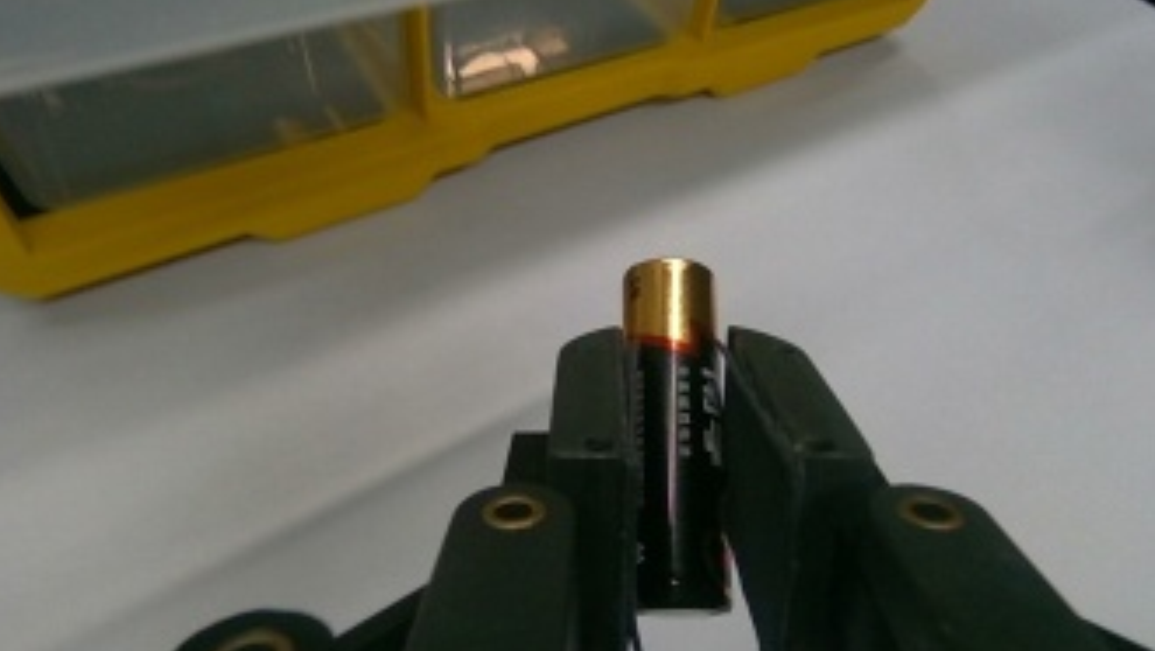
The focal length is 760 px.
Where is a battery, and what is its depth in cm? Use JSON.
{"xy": [670, 285], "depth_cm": 9.3}
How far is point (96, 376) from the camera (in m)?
0.211
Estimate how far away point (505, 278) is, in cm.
25.2
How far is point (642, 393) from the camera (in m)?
0.091
